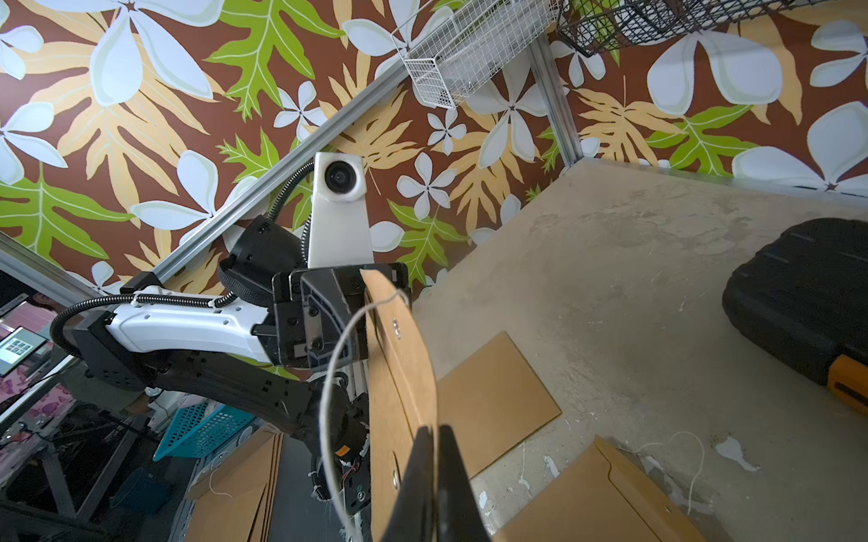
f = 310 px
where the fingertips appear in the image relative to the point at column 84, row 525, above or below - Above
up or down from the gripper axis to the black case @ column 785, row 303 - Down
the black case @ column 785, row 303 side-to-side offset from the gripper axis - Right: 0.348 meters
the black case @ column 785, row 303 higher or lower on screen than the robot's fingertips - Higher
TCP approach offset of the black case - 0.196 meters
